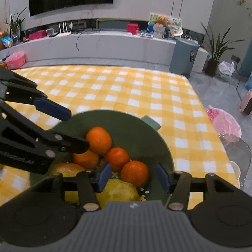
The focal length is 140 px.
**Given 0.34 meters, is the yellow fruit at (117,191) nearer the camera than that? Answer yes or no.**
Yes.

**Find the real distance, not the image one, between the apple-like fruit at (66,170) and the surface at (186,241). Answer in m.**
~0.187 meters.

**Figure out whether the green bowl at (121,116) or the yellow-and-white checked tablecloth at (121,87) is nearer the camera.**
The green bowl.

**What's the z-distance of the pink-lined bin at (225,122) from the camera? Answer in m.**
~0.691 meters.

